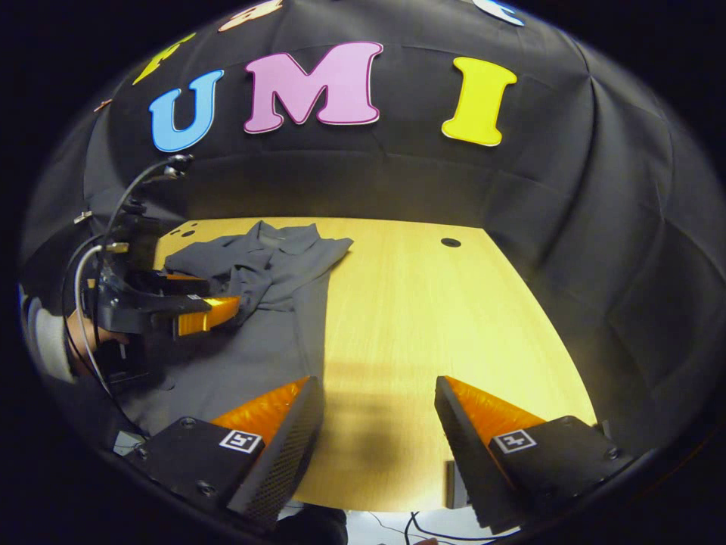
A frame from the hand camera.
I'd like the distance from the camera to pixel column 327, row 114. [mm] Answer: Approximately 468 millimeters.
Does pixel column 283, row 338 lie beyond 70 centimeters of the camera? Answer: No.
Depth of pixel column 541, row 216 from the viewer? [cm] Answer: Approximately 56.0 centimeters.
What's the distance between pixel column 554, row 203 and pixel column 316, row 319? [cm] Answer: Approximately 71.8 centimeters.
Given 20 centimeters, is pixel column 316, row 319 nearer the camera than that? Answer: No.
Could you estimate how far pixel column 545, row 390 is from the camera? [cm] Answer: Approximately 20.6 centimeters.
